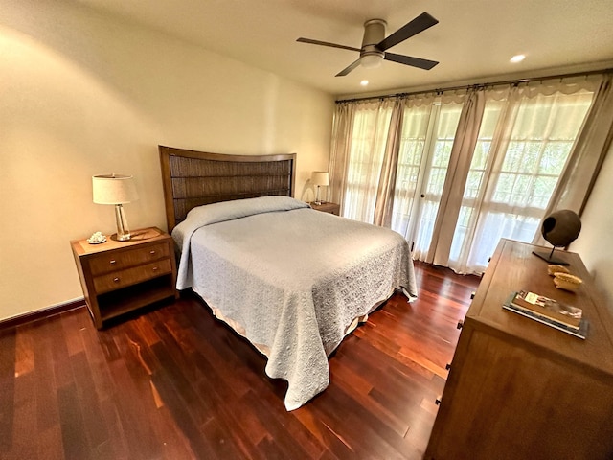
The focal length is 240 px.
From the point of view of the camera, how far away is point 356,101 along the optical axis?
12.2 ft

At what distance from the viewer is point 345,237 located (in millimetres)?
2154

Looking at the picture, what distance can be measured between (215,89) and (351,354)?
2.91m

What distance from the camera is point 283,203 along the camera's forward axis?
3057 millimetres

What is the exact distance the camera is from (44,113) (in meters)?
1.75

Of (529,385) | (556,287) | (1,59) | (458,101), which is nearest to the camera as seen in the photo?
(529,385)

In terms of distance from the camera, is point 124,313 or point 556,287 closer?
point 556,287

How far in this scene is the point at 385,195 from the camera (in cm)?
361

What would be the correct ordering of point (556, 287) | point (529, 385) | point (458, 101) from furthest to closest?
point (458, 101), point (556, 287), point (529, 385)

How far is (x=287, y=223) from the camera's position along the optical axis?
8.16 feet

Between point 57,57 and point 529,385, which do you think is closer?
point 529,385

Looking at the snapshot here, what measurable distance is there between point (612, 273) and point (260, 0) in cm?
261

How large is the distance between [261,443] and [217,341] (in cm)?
82

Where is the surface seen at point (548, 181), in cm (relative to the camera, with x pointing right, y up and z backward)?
(254, 51, -250)

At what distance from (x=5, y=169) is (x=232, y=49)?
2.07m

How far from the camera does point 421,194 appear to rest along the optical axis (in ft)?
11.0

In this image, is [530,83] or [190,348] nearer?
[190,348]

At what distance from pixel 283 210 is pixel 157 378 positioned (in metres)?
2.02

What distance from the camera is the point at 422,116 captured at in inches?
125

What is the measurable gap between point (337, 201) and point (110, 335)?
3471mm

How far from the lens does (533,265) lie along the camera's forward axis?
55.1 inches

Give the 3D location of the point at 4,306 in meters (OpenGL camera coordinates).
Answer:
(-2.32, -0.58, -1.83)

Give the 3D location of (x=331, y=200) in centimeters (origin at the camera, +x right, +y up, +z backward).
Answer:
(47, 54, -439)
